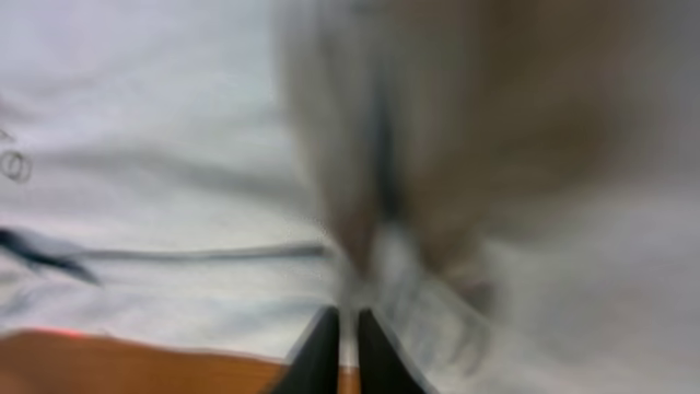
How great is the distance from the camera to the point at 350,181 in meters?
0.116

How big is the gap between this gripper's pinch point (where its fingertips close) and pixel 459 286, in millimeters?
51

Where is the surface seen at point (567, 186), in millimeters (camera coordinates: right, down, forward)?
(64, -3, 103)

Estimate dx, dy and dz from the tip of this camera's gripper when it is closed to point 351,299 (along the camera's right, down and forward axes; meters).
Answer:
(0.002, 0.005, 0.042)

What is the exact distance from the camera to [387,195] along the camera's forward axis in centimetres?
11.5

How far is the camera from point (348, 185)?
0.383 feet

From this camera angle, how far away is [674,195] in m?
0.097

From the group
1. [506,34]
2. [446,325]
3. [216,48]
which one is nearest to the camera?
[506,34]

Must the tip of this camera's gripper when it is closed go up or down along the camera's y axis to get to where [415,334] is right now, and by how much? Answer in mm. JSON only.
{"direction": "down", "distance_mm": 18}

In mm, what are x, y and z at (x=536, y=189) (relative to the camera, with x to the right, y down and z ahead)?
(57, -2, 106)

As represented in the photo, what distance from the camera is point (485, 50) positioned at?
0.093 metres

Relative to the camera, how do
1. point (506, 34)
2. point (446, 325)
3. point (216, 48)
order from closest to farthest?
point (506, 34), point (216, 48), point (446, 325)

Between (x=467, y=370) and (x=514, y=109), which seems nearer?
(x=514, y=109)

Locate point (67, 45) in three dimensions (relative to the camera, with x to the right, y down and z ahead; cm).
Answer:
(-10.2, -5.5, 12.9)

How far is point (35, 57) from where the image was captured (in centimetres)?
13.6

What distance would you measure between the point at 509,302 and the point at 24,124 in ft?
0.691

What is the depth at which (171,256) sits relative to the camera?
14.9cm

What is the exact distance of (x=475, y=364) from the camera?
0.139 m

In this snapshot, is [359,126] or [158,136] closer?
[359,126]

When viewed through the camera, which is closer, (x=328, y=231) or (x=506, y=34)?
(x=506, y=34)

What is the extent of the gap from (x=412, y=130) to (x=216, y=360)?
189mm

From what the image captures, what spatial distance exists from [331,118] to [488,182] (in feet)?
0.169

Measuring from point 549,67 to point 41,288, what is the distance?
267 mm

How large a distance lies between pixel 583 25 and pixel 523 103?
2.2 centimetres

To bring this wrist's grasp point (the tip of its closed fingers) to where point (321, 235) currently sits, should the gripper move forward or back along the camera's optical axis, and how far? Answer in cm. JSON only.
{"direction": "forward", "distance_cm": 3.3}

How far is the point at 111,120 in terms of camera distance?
13.6cm

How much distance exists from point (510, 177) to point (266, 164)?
0.257 feet
